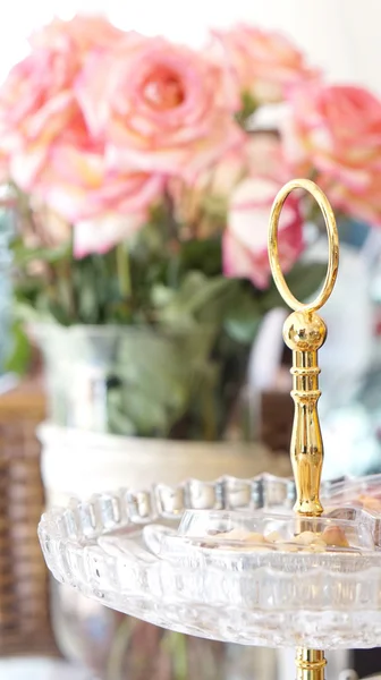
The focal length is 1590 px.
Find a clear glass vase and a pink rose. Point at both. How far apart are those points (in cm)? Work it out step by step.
Clear glass vase: pixel (143, 424), depth ≈ 102.1 cm
Pink rose: pixel (157, 107), depth ≈ 95.0 cm
Offset in the image plane ≈ 19.4 cm
Depth offset = 102.1 - 95.0 = 7.1 cm
Total distance = sqrt(offset in the image plane^2 + depth offset^2) = sqrt(19.4^2 + 7.1^2) = 20.7 cm
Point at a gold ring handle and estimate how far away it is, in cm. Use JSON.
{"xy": [330, 245], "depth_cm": 71.9}
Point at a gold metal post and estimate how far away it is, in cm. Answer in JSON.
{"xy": [306, 383], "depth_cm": 73.3}
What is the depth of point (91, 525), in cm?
76.5
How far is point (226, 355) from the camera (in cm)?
104.3
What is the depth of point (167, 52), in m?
0.96
